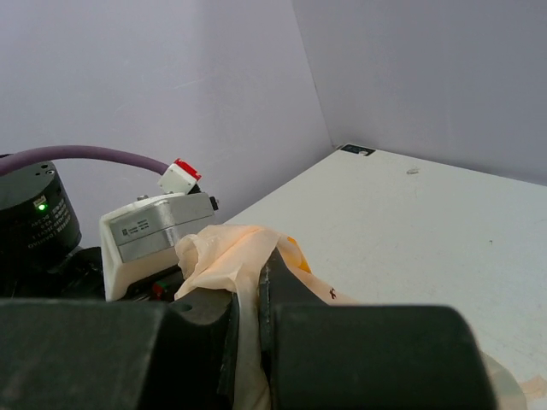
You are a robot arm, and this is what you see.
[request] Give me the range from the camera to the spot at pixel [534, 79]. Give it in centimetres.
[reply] roughly 51 cm
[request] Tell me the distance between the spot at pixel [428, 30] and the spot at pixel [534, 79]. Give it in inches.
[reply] roughly 8 in
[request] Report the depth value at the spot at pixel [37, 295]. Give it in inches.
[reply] roughly 8 in
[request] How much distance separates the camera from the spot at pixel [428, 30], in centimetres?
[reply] roughly 60 cm
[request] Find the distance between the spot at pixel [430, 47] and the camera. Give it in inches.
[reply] roughly 24 in
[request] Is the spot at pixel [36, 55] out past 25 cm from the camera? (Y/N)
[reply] Y
